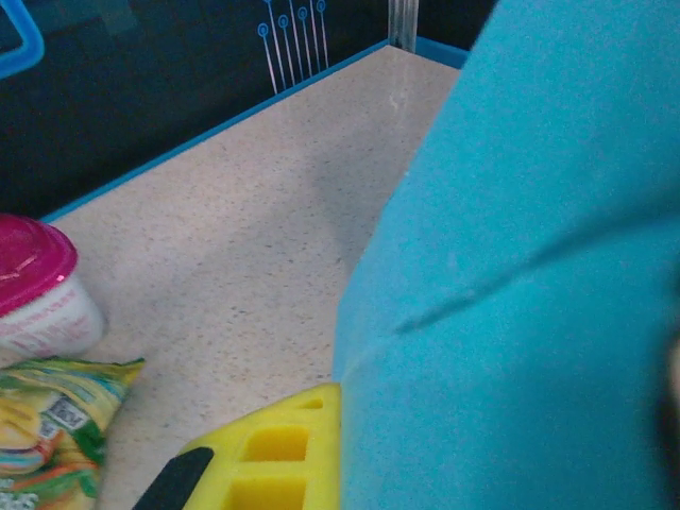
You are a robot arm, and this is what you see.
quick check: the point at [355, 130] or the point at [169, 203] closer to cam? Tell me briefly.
Looks like the point at [169, 203].
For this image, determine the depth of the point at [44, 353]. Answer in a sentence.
I'd say 332mm.
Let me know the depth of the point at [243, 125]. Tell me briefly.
Around 574mm.
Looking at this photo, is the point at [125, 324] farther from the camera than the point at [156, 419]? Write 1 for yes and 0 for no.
1
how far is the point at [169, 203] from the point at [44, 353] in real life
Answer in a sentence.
I get 207mm.
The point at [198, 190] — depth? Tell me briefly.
491mm from the camera.
